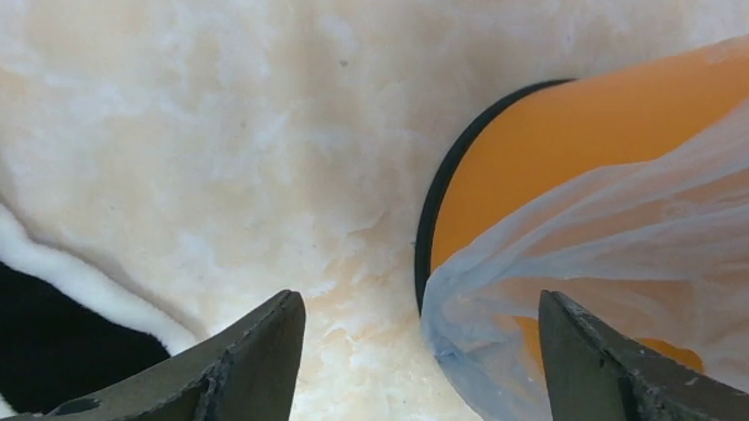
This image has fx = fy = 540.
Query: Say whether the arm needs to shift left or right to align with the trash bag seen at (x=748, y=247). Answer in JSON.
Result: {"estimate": "right"}
